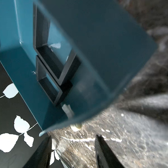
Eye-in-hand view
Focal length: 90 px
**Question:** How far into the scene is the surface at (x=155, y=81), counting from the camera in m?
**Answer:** Roughly 0.073 meters.

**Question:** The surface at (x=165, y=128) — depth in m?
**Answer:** Roughly 0.081 meters.

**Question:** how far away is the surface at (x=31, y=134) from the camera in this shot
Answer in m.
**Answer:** Roughly 0.542 meters.

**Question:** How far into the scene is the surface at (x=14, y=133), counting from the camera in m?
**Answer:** Roughly 0.494 meters.

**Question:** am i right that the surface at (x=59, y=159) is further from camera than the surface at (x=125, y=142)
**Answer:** Yes.

